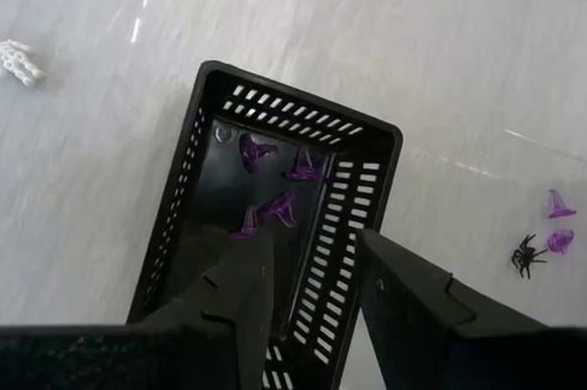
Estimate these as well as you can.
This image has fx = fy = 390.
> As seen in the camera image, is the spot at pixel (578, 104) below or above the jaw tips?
above
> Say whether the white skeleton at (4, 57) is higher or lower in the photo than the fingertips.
higher
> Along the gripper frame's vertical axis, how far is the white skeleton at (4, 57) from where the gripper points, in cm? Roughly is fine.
5 up
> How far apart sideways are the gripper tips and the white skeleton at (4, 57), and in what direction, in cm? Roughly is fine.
15 left
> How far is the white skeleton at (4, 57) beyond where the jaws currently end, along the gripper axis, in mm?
105
